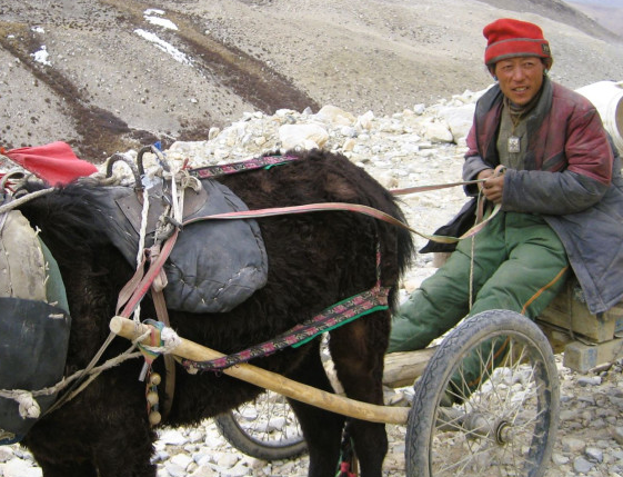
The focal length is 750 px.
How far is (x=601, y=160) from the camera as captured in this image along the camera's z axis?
3.34 meters

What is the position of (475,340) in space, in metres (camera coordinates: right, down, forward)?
(0.64, 0.40, 2.95)

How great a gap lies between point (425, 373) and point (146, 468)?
1134 millimetres

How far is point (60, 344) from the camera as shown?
209 centimetres

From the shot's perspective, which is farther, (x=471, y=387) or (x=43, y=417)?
(x=471, y=387)

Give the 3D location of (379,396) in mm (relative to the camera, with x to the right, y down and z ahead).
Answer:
(282, 662, 3151)

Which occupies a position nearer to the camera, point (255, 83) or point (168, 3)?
point (255, 83)

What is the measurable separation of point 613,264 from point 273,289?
5.37 ft

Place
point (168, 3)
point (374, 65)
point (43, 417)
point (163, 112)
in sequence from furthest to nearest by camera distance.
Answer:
1. point (168, 3)
2. point (374, 65)
3. point (163, 112)
4. point (43, 417)

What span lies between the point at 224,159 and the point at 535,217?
7257 mm

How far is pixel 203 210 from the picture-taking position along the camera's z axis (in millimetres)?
2540

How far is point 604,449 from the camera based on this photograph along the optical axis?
3908 mm

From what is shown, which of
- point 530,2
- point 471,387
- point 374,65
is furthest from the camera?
point 530,2

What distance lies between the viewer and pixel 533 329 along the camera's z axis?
10.3 ft

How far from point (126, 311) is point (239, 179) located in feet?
2.75

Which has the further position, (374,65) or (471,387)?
(374,65)

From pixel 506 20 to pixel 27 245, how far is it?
2323mm

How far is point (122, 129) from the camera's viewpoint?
70.2 ft

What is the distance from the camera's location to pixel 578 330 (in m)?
3.59

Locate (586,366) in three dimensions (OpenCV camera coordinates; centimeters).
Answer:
(125, 58, 348)

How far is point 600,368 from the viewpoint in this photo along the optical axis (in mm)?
4772

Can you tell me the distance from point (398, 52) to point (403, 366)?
30045 millimetres

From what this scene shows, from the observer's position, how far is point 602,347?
11.4ft
